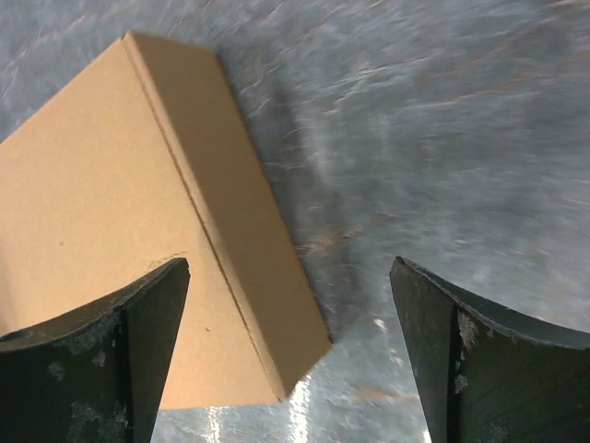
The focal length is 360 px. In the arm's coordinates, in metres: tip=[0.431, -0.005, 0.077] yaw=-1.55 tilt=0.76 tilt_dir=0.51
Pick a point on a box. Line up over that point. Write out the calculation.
Box: pixel (134, 173)
Where the gripper would land: (332, 231)
Error right in the image ≈ -0.080 m
Error up in the image ≈ 0.036 m
Image right, in the arm's axes = (cos(yaw), sin(yaw)) = (cos(-1.55), sin(-1.55)) = (0.021, -1.000)
Image up, in the arm's axes = (-sin(yaw), cos(yaw)) = (1.000, 0.021)
Move = error right * image right + error up * image up = -0.080 * (0.021, -1.000) + 0.036 * (1.000, 0.021) = (0.034, 0.081) m
New position = tip + move = (0.431, -0.005) + (0.034, 0.081) = (0.465, 0.076) m
Distance to move = sqrt(0.034^2 + 0.081^2) = 0.088 m
Already lined up (within 0.02 m)? 0.088 >= 0.02, so no
